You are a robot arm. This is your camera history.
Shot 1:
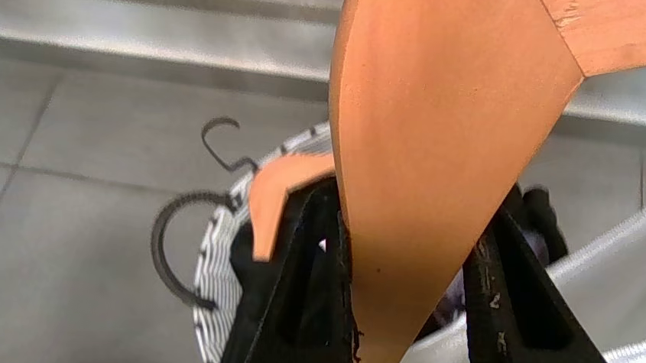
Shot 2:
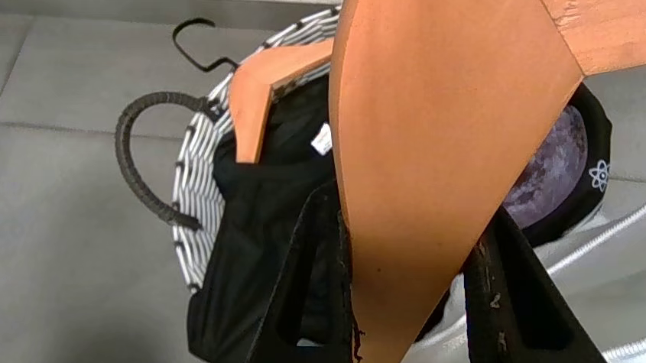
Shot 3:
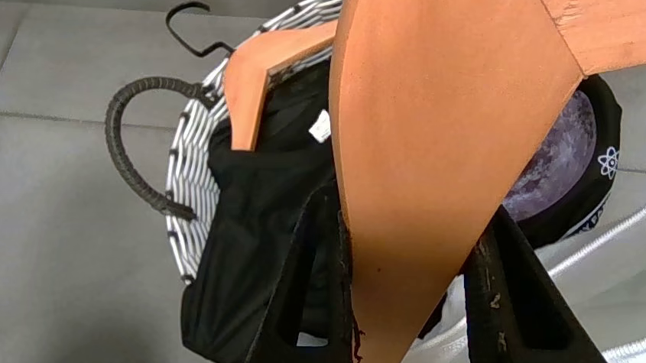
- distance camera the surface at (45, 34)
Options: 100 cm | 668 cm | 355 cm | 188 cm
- 100 cm
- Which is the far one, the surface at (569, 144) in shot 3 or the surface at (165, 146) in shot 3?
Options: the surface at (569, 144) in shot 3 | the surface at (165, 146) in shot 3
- the surface at (165, 146) in shot 3
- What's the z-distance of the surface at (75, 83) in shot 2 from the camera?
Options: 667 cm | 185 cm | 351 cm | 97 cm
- 97 cm
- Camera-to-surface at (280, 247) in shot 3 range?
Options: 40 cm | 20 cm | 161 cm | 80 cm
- 40 cm
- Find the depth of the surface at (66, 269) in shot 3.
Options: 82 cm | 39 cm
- 82 cm
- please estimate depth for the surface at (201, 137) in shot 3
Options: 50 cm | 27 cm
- 50 cm
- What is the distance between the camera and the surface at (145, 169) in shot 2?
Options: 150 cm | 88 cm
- 88 cm
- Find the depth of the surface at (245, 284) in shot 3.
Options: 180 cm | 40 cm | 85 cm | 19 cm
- 40 cm
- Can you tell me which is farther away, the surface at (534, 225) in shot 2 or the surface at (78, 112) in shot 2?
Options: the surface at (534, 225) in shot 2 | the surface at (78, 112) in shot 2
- the surface at (78, 112) in shot 2
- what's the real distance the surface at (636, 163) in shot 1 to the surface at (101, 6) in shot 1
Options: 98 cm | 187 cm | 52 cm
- 98 cm
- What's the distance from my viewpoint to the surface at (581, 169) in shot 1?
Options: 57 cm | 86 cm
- 86 cm
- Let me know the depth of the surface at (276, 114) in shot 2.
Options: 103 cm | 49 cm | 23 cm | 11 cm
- 49 cm
